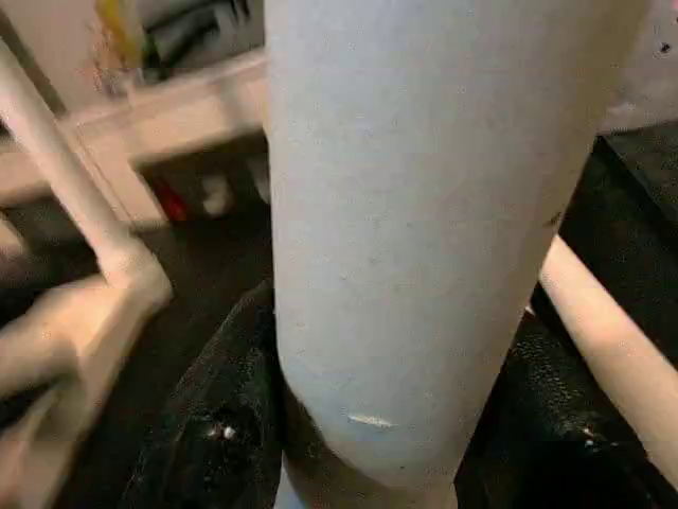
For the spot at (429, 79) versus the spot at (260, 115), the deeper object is the spot at (260, 115).
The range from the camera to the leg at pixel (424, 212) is 4.9 centimetres.
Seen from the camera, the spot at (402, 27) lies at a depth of 4.0 centimetres.
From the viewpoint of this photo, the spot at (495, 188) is 4.7 centimetres away.
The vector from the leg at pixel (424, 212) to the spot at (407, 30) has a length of 1.9 centimetres.
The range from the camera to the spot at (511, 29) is 3.9 centimetres.
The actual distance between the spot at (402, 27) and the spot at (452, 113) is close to 1.0 centimetres.
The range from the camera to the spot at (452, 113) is 4.3 centimetres.
